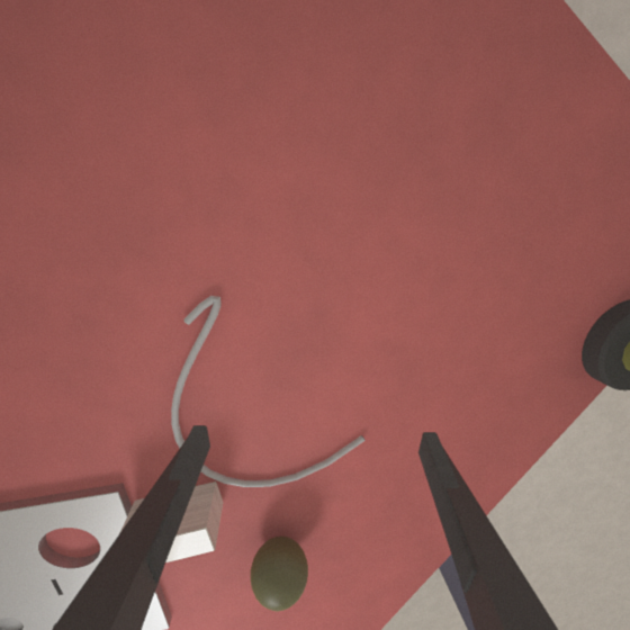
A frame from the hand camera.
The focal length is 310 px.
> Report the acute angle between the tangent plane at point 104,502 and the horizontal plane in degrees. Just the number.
0
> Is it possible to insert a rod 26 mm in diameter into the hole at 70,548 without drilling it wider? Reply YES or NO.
YES
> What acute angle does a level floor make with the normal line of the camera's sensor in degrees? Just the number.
70
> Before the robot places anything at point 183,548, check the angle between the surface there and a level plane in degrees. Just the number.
0
